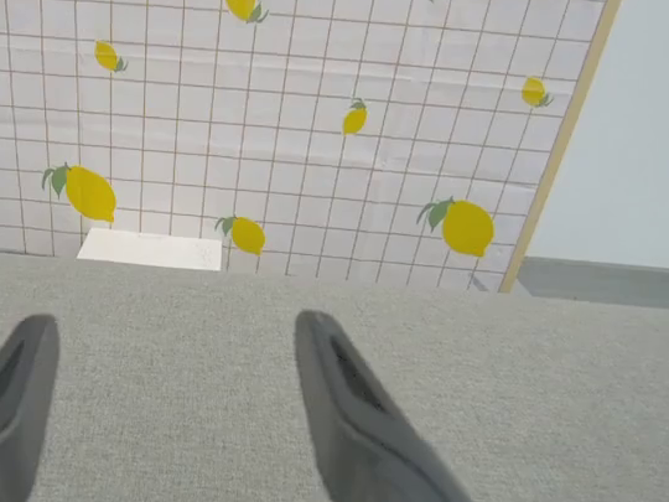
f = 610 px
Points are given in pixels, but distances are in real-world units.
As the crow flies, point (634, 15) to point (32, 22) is 85.2 cm.
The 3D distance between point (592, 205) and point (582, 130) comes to 13.7 cm.
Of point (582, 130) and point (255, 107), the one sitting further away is point (582, 130).
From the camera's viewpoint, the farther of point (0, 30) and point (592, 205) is point (592, 205).
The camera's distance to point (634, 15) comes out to 104.2 cm.
